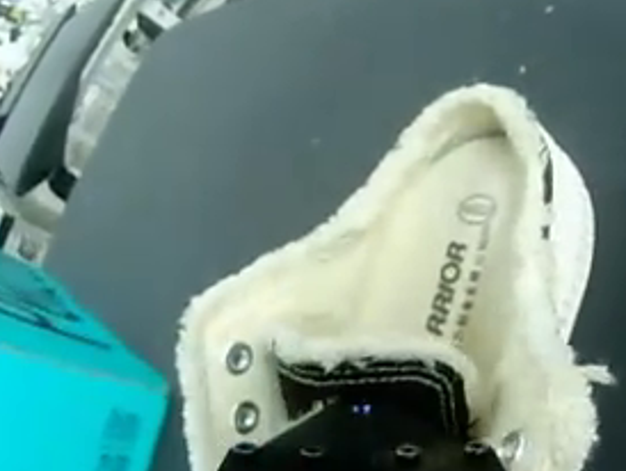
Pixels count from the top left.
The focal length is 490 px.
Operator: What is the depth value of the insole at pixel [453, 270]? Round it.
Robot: I'd say 0.16 m.
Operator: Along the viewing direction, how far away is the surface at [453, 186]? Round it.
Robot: About 0.18 m.
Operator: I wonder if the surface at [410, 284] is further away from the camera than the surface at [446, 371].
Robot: yes
